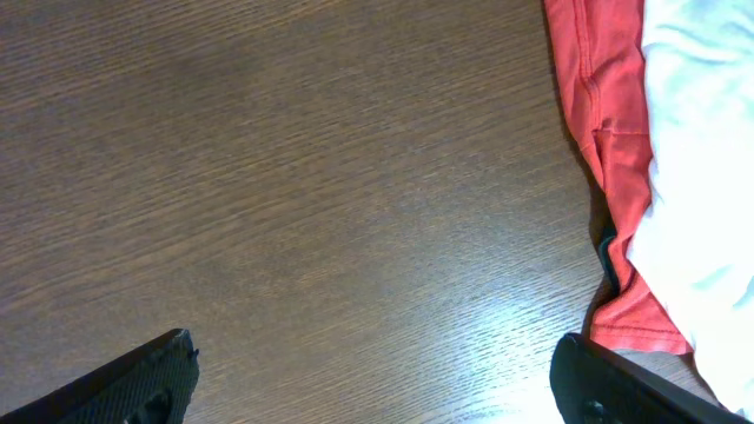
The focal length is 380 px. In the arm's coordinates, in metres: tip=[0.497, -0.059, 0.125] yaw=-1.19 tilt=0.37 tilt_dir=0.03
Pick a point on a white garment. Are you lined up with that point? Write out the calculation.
White garment: pixel (692, 245)
Going straight down, the gripper lands at: (344, 252)
Gap right in the image ≈ 0.211 m
Gap up in the image ≈ 0.004 m
Image right, in the arm's axes = (cos(yaw), sin(yaw)) = (cos(-1.19), sin(-1.19)) = (0.372, -0.928)
Image up, in the arm's axes = (-sin(yaw), cos(yaw)) = (0.928, 0.372)
Move = gap right × image right + gap up × image up = 0.211 × (0.372, -0.928) + 0.004 × (0.928, 0.372) = (0.082, -0.194) m
Target = tip + move = (0.497, -0.059) + (0.082, -0.194) = (0.579, -0.253) m
Length of the move = √(0.082² + (-0.194)²) = 0.211 m
Lined up (within 0.02 m)? 0.211 ≥ 0.02, so no
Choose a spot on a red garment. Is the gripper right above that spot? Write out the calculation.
Red garment: pixel (595, 25)
Going straight down, the gripper lands at: (344, 252)
Gap right in the image ≈ 0.147 m
Gap up in the image ≈ 0.135 m
Image right, in the arm's axes = (cos(yaw), sin(yaw)) = (cos(-1.19), sin(-1.19)) = (0.372, -0.928)
Image up, in the arm's axes = (-sin(yaw), cos(yaw)) = (0.928, 0.372)
Move = gap right × image right + gap up × image up = 0.147 × (0.372, -0.928) + 0.135 × (0.928, 0.372) = (0.180, -0.086) m
Target = tip + move = (0.497, -0.059) + (0.180, -0.086) = (0.677, -0.145) m
Length of the move = √(0.180² + (-0.086)²) = 0.199 m
Lined up (within 0.02 m)? 0.199 ≥ 0.02, so no
